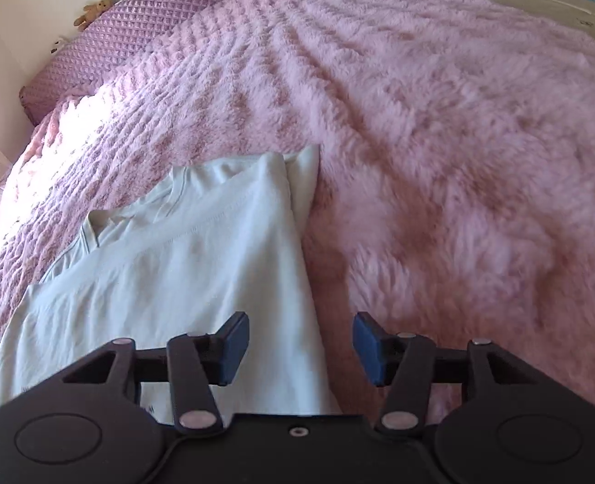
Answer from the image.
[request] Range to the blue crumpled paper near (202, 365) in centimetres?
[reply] blue crumpled paper not visible
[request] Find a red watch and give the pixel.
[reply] not in view
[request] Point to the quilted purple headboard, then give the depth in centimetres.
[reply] (152, 23), 152.6 centimeters
